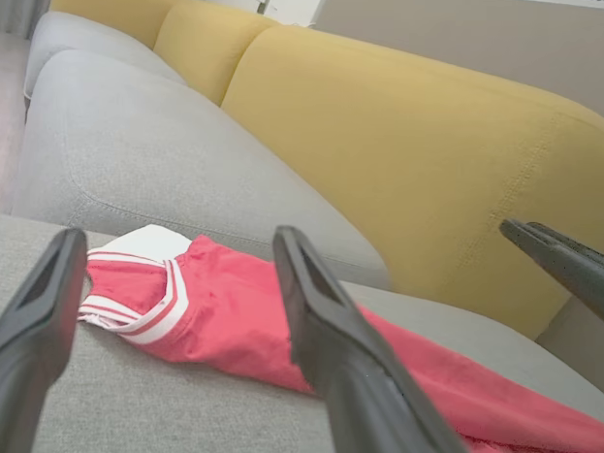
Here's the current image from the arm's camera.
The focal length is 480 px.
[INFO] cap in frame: N
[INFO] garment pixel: (224, 308)
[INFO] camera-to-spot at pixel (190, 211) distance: 61.1 cm
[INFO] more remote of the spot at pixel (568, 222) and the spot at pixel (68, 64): the spot at pixel (68, 64)
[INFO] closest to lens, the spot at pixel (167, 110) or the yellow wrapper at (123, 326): can't see any yellow wrapper
